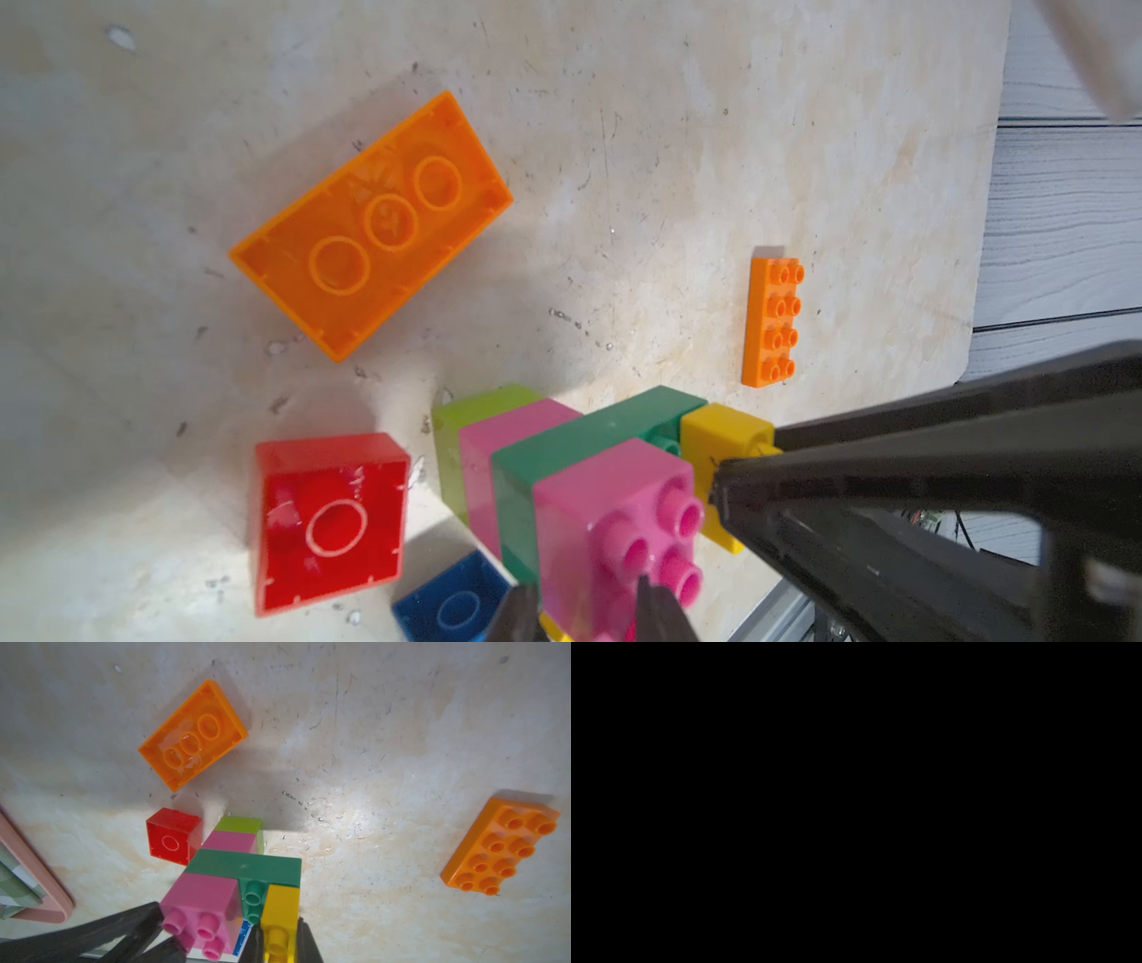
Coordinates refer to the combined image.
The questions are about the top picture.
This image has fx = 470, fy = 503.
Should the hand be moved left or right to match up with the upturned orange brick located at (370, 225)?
left
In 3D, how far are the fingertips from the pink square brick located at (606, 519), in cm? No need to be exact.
I'd put it at 2 cm.
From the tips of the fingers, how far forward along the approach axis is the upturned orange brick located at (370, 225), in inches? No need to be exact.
2 in in the pointing direction.
